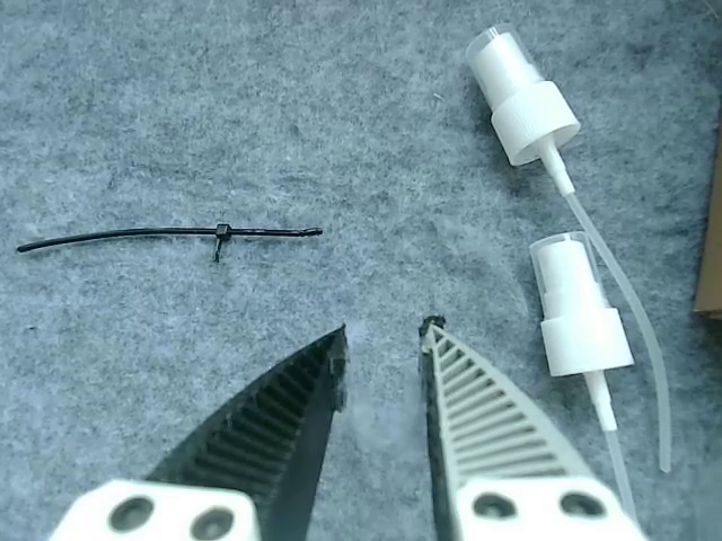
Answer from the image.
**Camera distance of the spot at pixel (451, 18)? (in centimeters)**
18.1

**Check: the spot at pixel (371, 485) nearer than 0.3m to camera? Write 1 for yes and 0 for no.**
1

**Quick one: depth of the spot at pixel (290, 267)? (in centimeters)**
17.4

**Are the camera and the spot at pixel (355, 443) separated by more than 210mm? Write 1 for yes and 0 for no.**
0

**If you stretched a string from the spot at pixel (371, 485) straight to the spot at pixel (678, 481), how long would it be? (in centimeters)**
9.2

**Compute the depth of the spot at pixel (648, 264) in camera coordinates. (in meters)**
0.163

